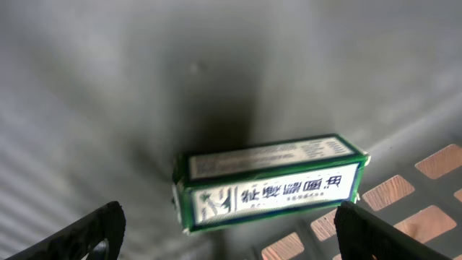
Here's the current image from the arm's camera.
### How far do I need to slide sideways to line up with the green packet? Answer in a sentence.
The lateral move that lines the hand up with the green packet is 17 mm right.

### What's the remaining forward stroke to the green packet? Answer in a sentence.
Depth-wise, along the approach, the green packet lies in front of the fingers by 20 mm.

### I'd like to know the vertical offset, gripper frame, from my fingers' line to the green packet. Answer in a sentence.
Relative to where the jaws point in the wrist view, the green packet is 1 mm up.

